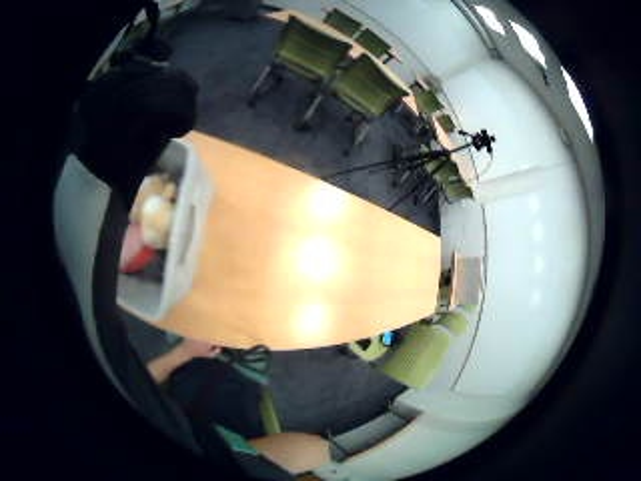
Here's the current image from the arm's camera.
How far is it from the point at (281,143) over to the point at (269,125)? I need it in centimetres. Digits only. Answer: 21.7
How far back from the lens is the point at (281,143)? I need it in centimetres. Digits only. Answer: 109.7
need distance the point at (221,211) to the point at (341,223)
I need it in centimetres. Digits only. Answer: 30.5
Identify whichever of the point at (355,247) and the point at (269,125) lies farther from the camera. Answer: point at (269,125)
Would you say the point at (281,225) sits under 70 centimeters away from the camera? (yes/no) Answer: yes
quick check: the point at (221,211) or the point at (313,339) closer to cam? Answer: point at (221,211)
